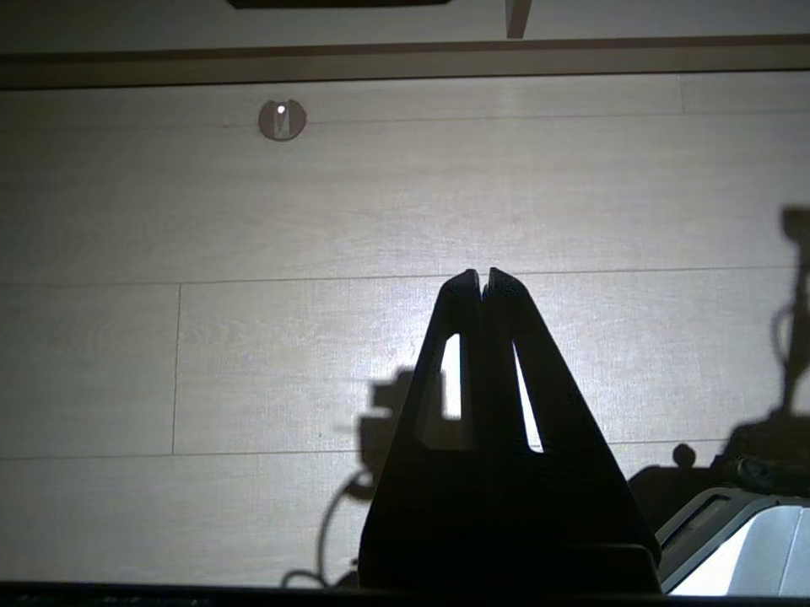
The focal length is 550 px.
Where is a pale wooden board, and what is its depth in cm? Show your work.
Position in the image: (32, 367)
Edges: (33, 288), (36, 455)
Apparent size = sqrt((36 - 33)^2 + (455 - 288)^2) = 167 px
Actual size ≈ 19.4 cm
Depth = focal length * actual size / apparent size = 550 * 19.4 / 167 = 63.9 cm
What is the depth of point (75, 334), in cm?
63.8
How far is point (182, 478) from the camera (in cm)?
61.0
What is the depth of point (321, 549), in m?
0.596
